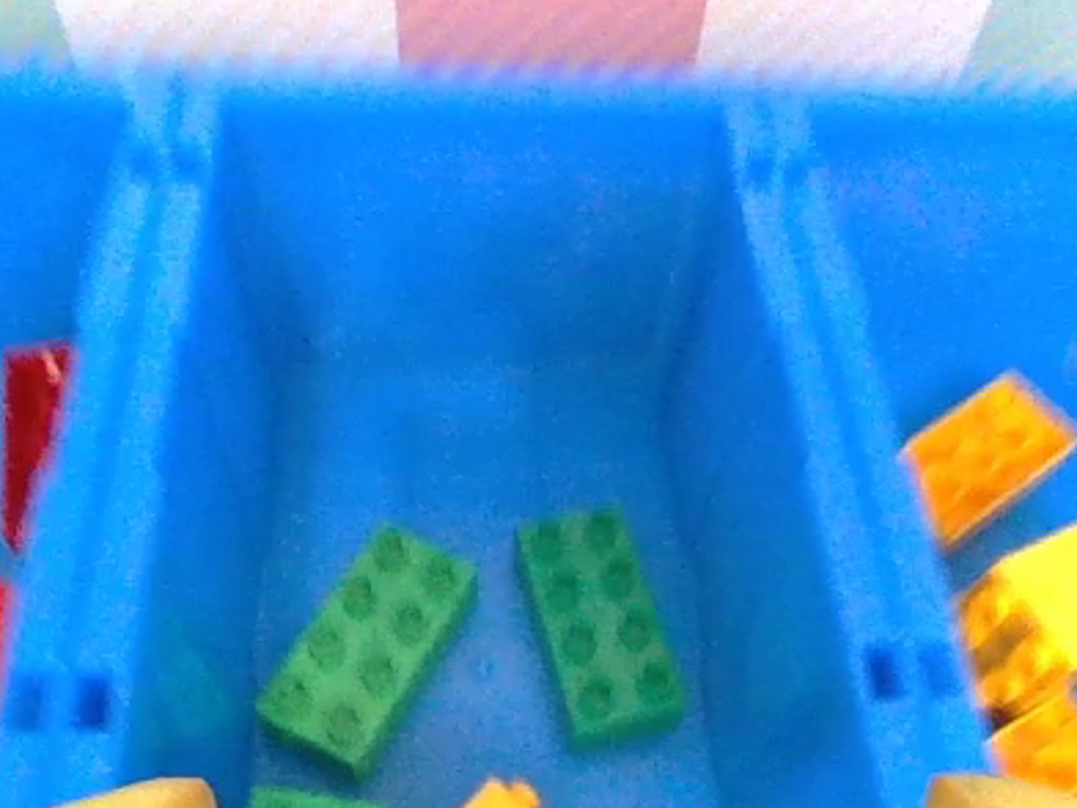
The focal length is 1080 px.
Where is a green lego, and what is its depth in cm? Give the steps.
Pixel: (350, 674)
Edge pixels: (307, 746), (430, 544)
Size in the image = √((430 − 307)² + (746 − 544)²) = 237 px
Physical size ≈ 6.4 cm
Distance from the camera = focal length × physical size / size in the image = 1080 × 6.4 / 237 = 29.2 cm
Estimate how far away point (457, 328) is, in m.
0.341
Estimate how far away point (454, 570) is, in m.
0.300
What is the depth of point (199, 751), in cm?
23.2
